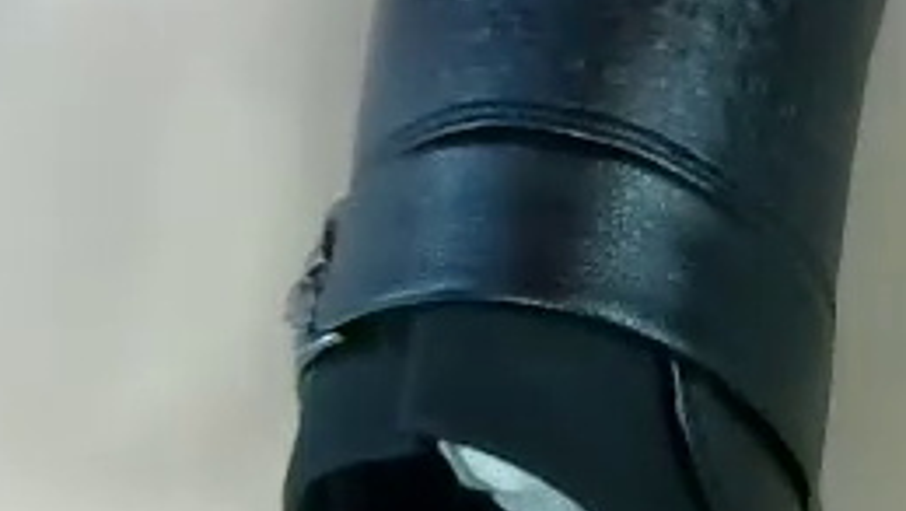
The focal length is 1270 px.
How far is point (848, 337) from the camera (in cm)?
22.3
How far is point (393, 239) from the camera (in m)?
0.159
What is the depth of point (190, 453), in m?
0.294
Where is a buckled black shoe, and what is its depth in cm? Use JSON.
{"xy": [561, 306], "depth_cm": 14.7}
